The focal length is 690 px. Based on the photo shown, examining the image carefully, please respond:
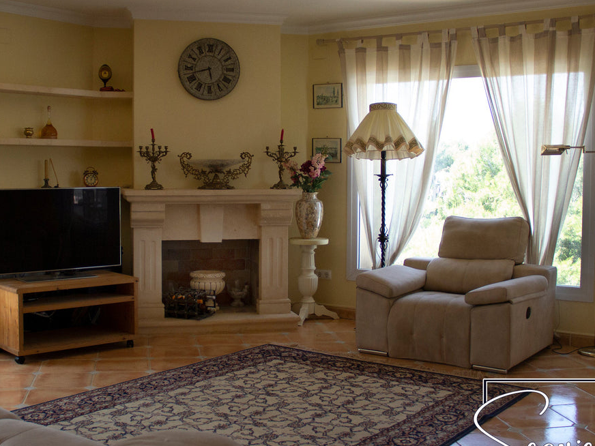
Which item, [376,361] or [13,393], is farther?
[376,361]

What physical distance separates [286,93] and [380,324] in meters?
2.42

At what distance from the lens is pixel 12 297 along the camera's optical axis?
4.46 meters

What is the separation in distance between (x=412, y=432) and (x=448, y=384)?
2.78 feet

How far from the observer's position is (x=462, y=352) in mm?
4468

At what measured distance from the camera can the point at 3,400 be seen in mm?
3680

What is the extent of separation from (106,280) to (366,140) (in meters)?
2.23

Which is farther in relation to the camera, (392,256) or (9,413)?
(392,256)

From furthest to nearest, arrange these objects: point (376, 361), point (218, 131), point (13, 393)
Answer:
1. point (218, 131)
2. point (376, 361)
3. point (13, 393)

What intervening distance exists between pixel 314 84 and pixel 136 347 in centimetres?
281

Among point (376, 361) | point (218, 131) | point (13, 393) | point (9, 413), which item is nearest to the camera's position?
point (9, 413)

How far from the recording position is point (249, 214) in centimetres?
579

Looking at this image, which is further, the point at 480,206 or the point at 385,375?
the point at 480,206

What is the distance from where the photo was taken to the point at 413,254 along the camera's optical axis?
19.8 ft

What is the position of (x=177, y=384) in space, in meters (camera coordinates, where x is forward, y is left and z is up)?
(3.99, 0.71, -0.95)

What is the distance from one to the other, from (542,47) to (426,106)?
96 centimetres

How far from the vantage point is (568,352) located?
5.09 meters

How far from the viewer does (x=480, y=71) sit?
5.57 meters

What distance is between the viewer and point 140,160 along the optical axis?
546cm

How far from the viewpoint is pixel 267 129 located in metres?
5.85

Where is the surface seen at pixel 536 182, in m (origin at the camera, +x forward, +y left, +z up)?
(5.37, -1.80, 0.31)

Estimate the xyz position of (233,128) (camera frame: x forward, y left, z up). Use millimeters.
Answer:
(5750, 547, 798)

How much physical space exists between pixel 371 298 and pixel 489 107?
6.21ft
